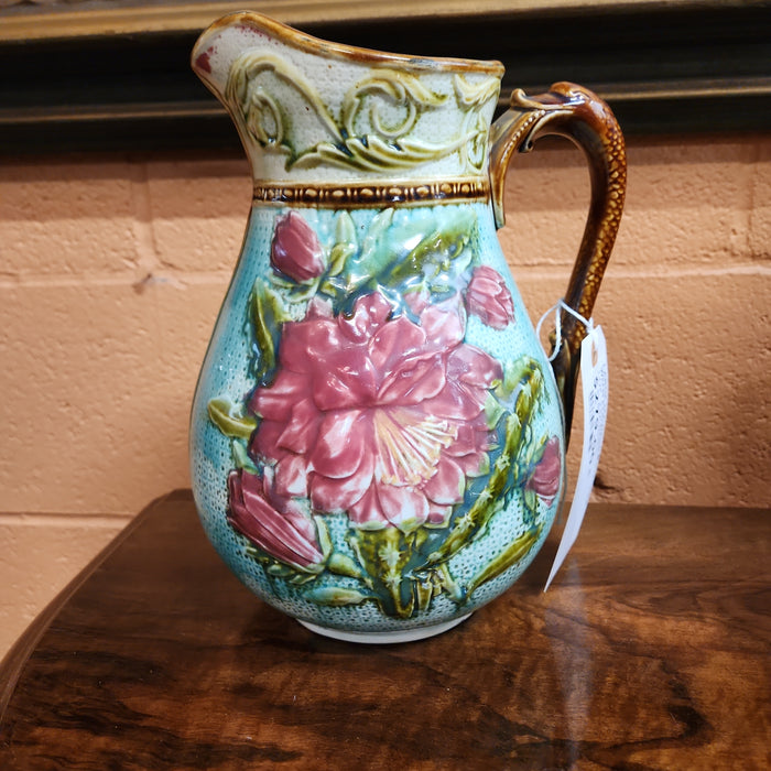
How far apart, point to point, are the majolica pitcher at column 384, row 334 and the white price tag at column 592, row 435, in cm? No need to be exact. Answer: 12 centimeters.
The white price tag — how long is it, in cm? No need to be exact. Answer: 11 centimeters.
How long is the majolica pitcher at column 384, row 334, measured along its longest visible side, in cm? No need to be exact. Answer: 21 centimeters.
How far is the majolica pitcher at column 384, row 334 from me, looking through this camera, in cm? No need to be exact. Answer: 41 centimeters.
